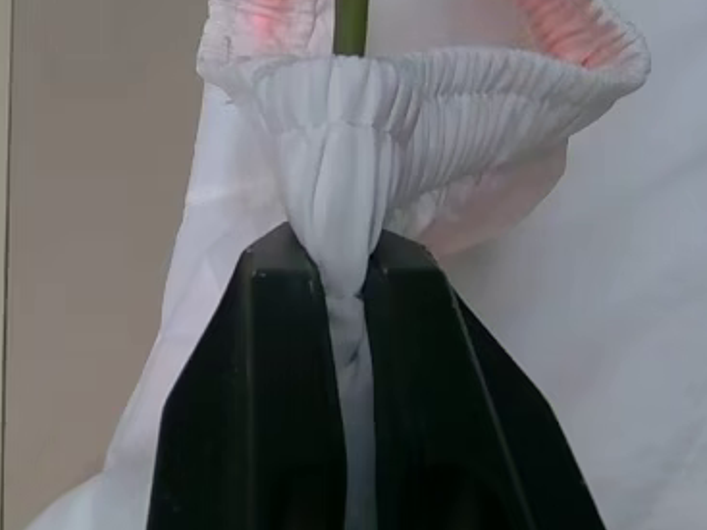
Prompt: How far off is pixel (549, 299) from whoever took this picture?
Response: 24.6 centimetres

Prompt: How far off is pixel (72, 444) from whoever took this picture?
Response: 27.0 centimetres

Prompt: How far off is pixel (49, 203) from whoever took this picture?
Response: 32.1 centimetres

